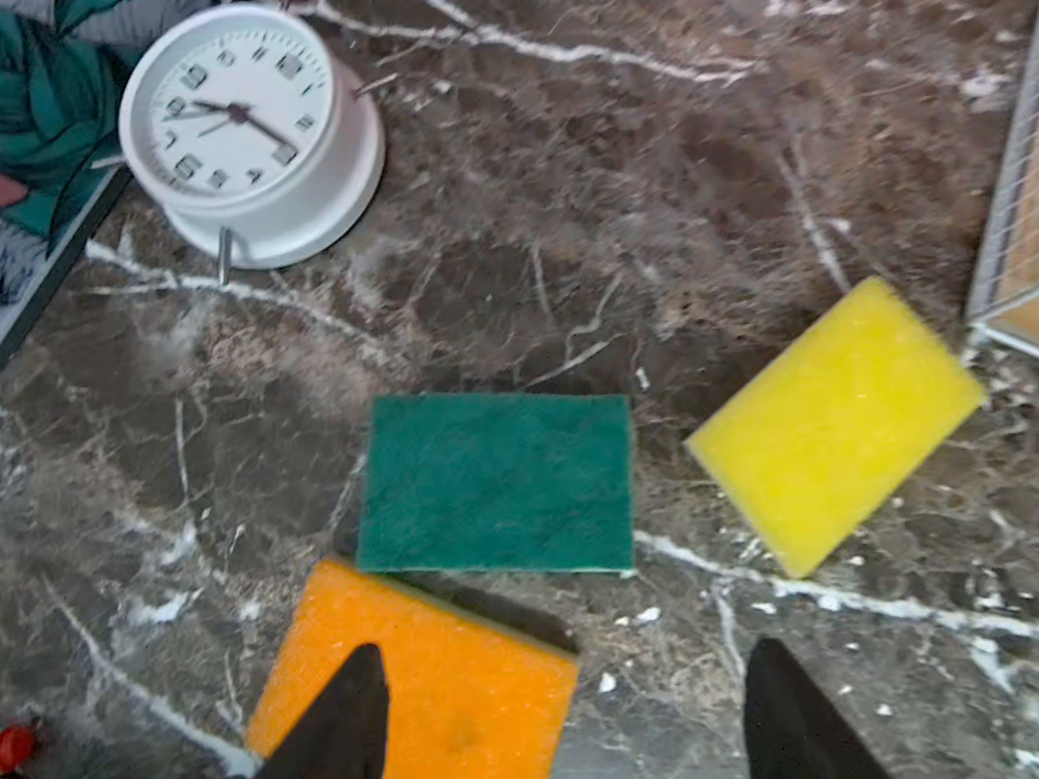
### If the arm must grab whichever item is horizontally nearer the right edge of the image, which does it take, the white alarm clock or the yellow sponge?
the yellow sponge

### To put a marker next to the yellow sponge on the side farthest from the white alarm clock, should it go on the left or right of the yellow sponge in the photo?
right

